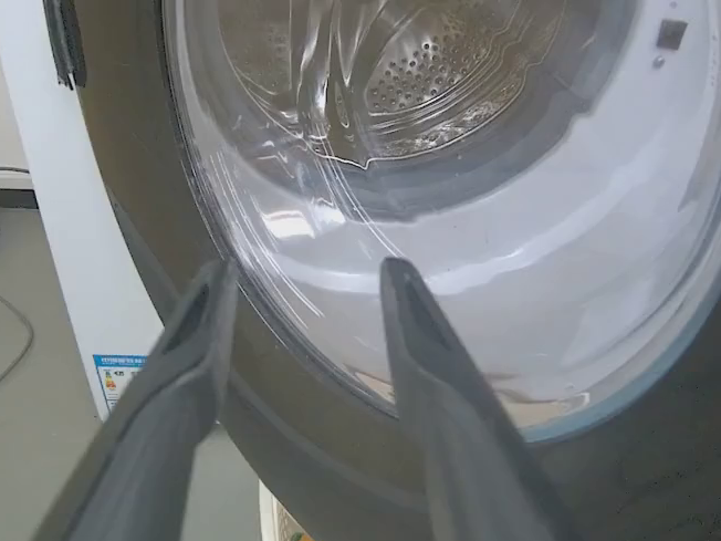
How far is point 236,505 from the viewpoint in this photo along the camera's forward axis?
23.05 inches

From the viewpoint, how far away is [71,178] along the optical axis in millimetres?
425

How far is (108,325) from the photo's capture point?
0.525 m

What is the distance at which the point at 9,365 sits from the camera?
0.713 m

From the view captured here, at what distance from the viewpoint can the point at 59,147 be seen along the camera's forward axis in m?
0.408
